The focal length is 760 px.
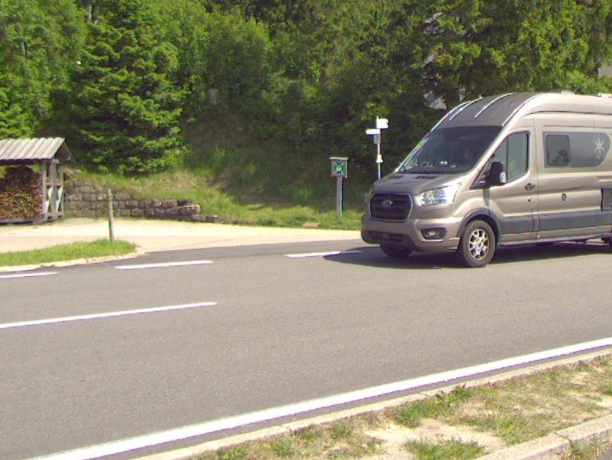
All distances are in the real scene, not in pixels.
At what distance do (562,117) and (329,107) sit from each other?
62.5ft

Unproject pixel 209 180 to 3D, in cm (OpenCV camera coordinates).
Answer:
(-362, -181, 2871)

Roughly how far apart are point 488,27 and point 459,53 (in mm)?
1275

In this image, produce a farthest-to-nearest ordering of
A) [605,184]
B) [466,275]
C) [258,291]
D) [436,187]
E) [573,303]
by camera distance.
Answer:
[605,184] → [436,187] → [466,275] → [258,291] → [573,303]

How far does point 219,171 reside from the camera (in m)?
29.0

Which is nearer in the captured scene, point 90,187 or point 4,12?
point 90,187

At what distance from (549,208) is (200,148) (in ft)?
65.3

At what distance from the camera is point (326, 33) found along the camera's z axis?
2666 inches

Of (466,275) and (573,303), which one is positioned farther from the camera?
(466,275)

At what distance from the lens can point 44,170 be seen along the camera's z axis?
27322 mm

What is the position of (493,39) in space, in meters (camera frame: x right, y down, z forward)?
(6.20, -6.04, 24.58)

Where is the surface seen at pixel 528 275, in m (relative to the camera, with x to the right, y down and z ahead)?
(2.90, 0.56, 9.92)

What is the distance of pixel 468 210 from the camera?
11179 millimetres

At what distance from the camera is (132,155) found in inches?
1154

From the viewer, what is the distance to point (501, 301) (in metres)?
7.98

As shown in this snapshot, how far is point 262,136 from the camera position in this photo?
99.3ft

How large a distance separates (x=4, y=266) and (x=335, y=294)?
16.4ft

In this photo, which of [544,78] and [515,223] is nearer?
[515,223]

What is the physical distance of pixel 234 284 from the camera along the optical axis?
9.06 meters

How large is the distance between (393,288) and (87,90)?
22.8 m

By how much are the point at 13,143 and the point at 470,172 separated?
19.7 metres

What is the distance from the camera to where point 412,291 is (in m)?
8.54

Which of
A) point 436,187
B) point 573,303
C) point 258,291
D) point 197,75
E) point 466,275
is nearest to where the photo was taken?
point 573,303
